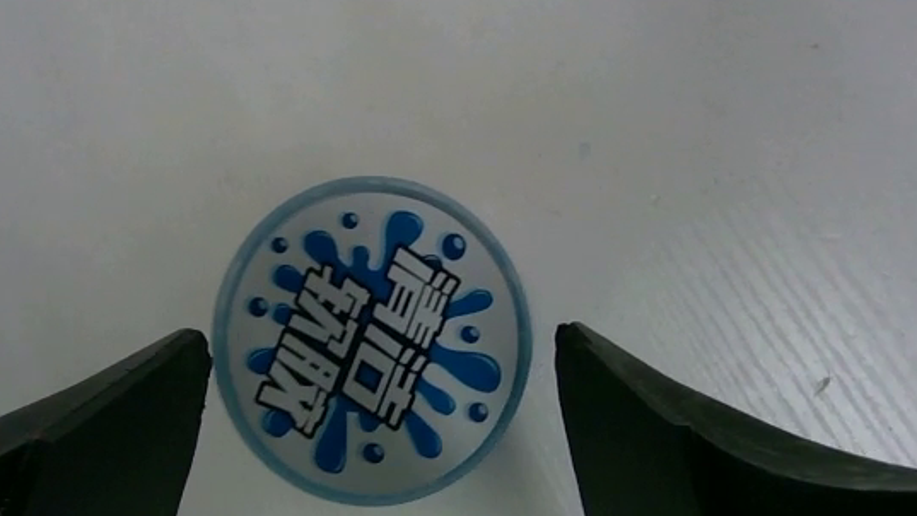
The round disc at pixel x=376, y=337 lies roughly eighteen millimetres from the fingertips.
